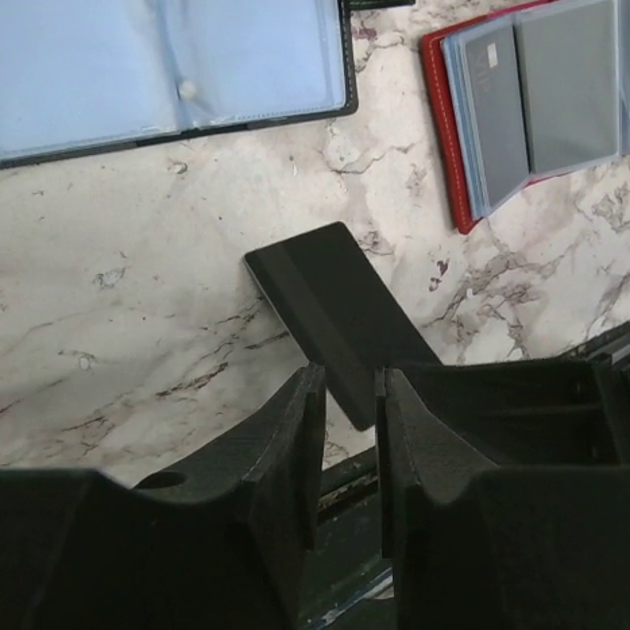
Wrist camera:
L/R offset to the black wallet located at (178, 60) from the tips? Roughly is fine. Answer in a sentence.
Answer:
With respect to the gripper tips, the lateral displacement of the black wallet located at (178, 60) is 0.06 meters left.
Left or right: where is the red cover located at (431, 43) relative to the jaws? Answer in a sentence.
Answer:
To grasp the red cover located at (431, 43), the jaws have to slide right.
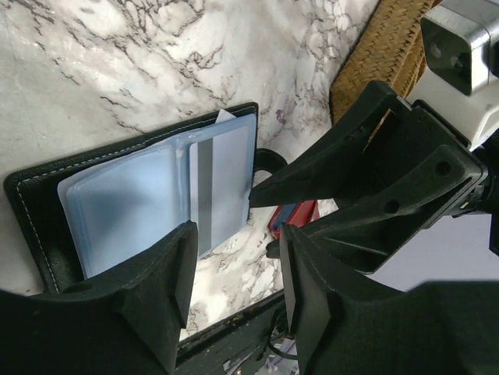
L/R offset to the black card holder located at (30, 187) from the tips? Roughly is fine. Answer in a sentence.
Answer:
With respect to the gripper tips, the lateral displacement of the black card holder located at (30, 187) is 0.08 meters left.
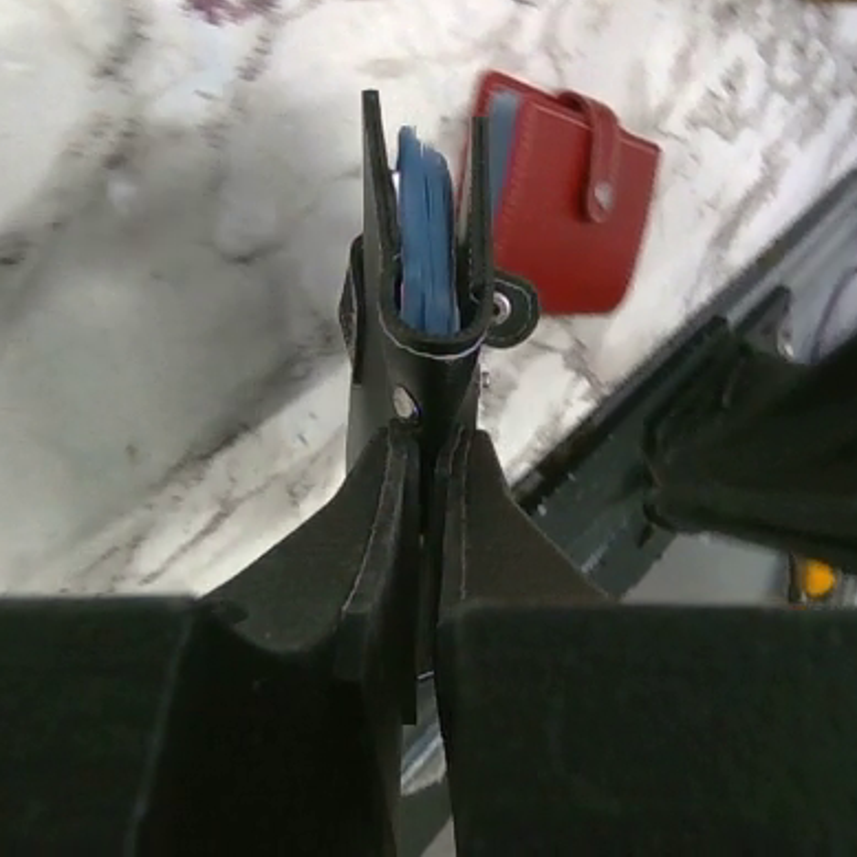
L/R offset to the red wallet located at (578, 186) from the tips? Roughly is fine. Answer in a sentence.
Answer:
With respect to the gripper tips, the lateral displacement of the red wallet located at (578, 186) is 0.04 meters right.
